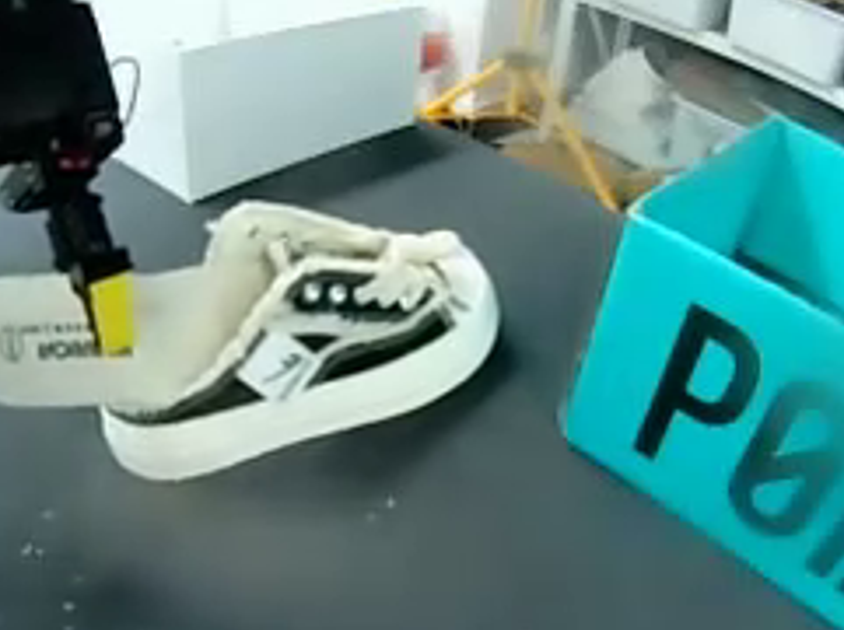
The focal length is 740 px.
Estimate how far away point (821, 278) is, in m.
0.527
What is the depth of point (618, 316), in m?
0.368
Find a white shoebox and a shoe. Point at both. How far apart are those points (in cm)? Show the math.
White shoebox: pixel (278, 68), depth ~ 59.0 cm
Shoe: pixel (365, 323), depth ~ 40.8 cm
Offset in the image plane ~ 27.4 cm
Depth offset = 59.0 - 40.8 = 18.2 cm
Distance = sqrt(offset in the image plane**2 + depth offset**2) = sqrt(27.4**2 + 18.2**2) = 32.9 cm
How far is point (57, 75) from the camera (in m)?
0.287
